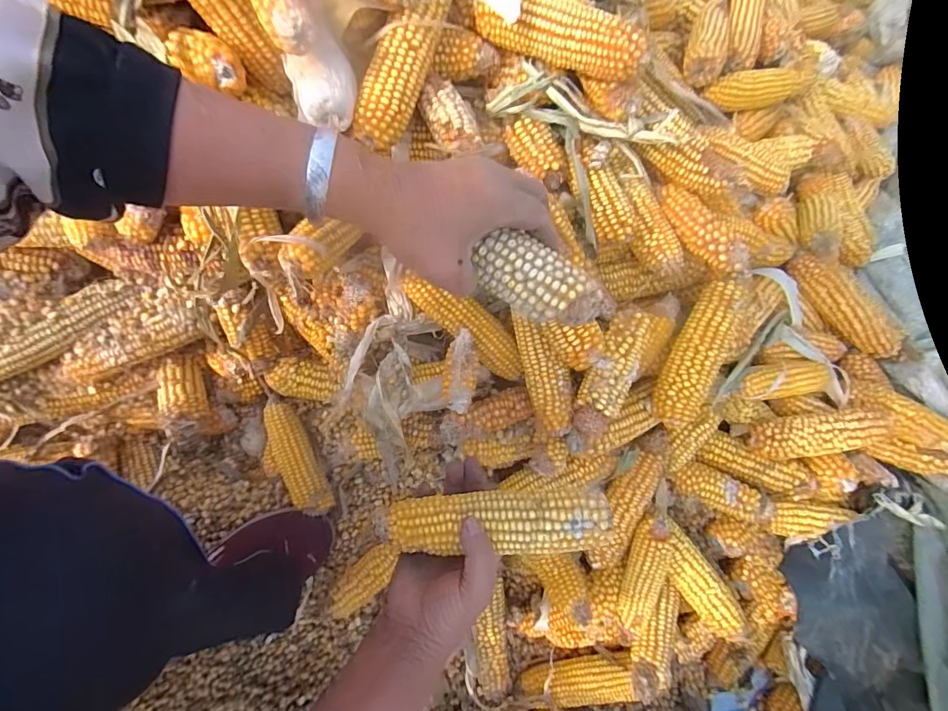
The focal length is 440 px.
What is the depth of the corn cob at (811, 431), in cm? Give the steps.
Edge pixels: (748, 441), (890, 424)
Actual span: about 17.5 cm
Span in the image = sqrt((890 - 748)^2 + (441 - 424)^2) = 143 px
Distance from the camera = focal length * actual span / span in the image = 440 * 17.5 / 143 = 53.8 cm
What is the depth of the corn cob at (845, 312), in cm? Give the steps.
Edge pixels: (797, 255), (894, 357)
Actual span: about 19.0 cm
Span in the image = sqrt((894 - 797)^2 + (357 - 255)^2) = 141 px
Distance from the camera = focal length * actual span / span in the image = 440 * 19.0 / 141 = 59.3 cm
